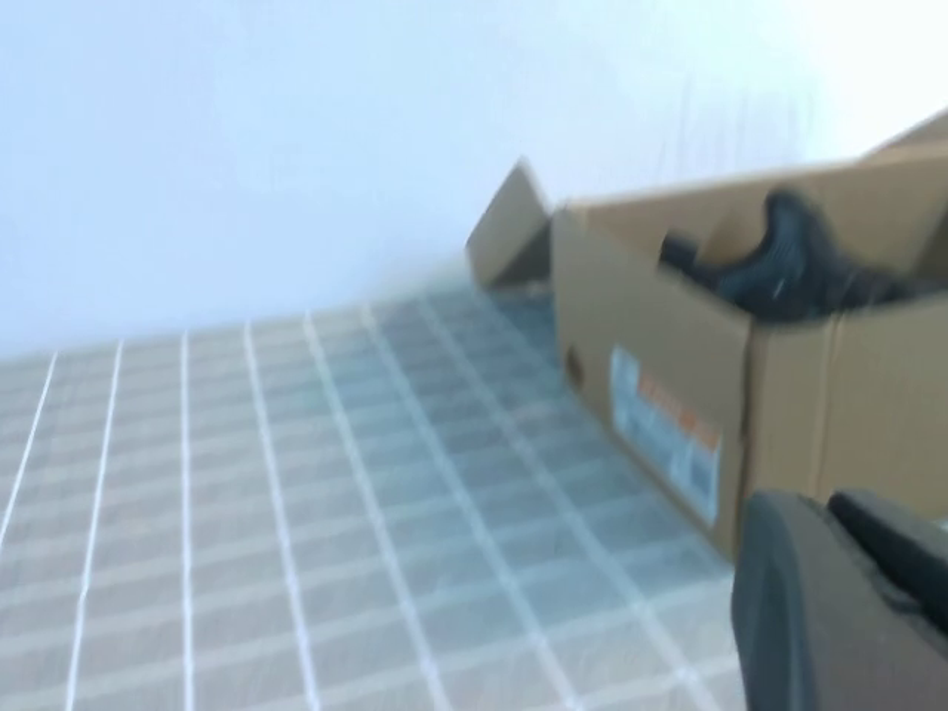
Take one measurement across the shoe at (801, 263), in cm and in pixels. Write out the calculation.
Real size ≈ 6.7 cm
Edge pixels: (769, 320), (826, 221)
Apparent size = √((826 - 769)² + (320 - 221)²) = 114 px
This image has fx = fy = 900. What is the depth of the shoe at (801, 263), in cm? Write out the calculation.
Depth = focal length × real size / apparent size = 900 × 6.7 / 114 = 52.9 cm
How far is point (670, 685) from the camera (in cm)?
35.5
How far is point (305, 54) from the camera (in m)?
0.634
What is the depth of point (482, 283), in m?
0.727
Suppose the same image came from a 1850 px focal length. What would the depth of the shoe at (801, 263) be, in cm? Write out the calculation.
Depth = focal length × real size / apparent size = 1850 × 6.7 / 114 = 108.7 cm
